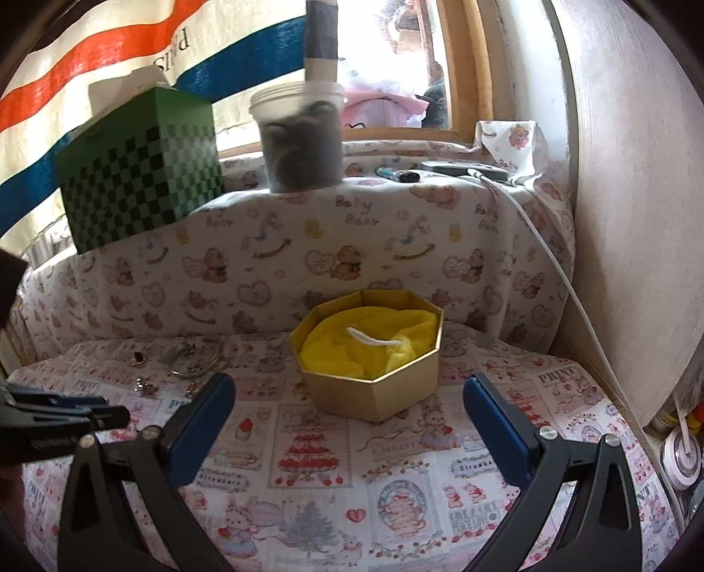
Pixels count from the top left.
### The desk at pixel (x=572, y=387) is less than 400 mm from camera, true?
Yes

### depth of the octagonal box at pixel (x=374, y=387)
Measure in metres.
0.155

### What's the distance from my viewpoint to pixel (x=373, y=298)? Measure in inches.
10.3

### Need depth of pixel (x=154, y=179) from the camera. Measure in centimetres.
17.1

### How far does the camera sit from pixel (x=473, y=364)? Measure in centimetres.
22.4

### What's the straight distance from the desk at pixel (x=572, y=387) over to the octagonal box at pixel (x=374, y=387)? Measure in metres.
0.204

